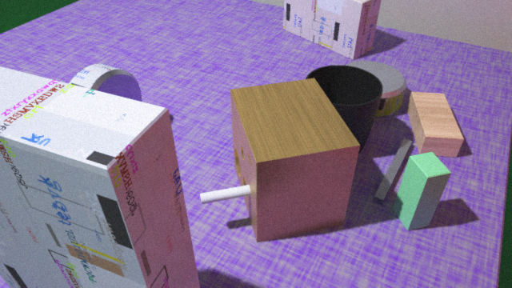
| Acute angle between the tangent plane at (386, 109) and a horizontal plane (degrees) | 90 |
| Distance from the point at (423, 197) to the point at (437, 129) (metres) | 0.124 |
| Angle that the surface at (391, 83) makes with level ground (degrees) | 0 |
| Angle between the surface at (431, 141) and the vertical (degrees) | 1 |
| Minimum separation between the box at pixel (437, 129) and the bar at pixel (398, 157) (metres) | 0.007 |
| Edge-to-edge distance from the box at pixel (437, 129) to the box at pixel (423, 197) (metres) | 0.075 |
